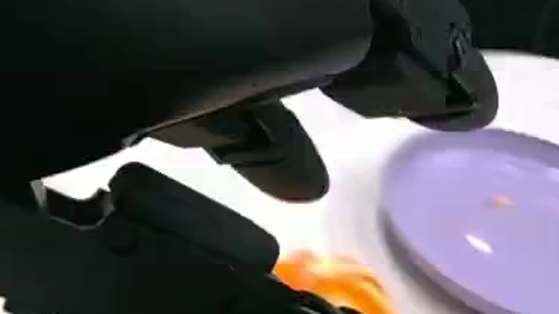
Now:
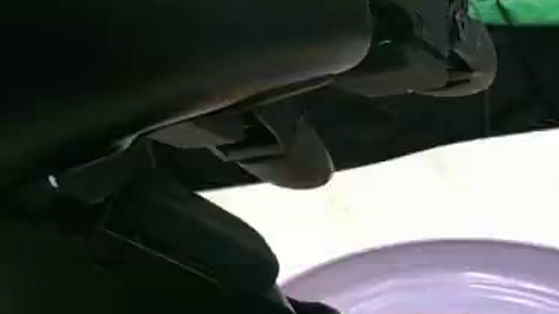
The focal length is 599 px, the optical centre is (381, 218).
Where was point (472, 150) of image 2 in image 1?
[535, 65]
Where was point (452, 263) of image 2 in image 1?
[526, 153]
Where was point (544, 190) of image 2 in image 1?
out of view
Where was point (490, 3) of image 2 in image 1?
out of view
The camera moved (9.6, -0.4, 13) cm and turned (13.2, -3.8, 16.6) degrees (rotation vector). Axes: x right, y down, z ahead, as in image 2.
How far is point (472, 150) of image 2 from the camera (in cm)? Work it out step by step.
Same point in image 1: (535, 65)
Lens distortion: small
Without the rotation = (535, 65) rotated by (-13.2, 3.8, -16.6) degrees = (541, 161)
Disparity in x = 541 − 472 = 69 px
Pixels from centre = 541 − 381 = 160 px
Depth = (focal length × move right − pixels from centre × move ahead) ÷ disparity = (599 × 9.6 − 160 × 13) ÷ 69 = (5750.4 − 2080) ÷ 69 = 3670.4 ÷ 69 = 53.2 cm
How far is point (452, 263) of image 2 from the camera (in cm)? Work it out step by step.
Same point in image 1: (526, 153)
Lens distortion: small
Without the rotation = (526, 153) rotated by (-13.2, 3.8, -16.6) degrees = (562, 245)
Disparity in x = 562 − 452 = 110 px
Pixels from centre = 562 − 381 = 181 px
Depth = (focal length × move right − pixels from centre × move ahead) ÷ disparity = (599 × 9.6 − 181 × 13) ÷ 110 = (5750.4 − 2353) ÷ 110 = 3397.4 ÷ 110 = 30.9 cm
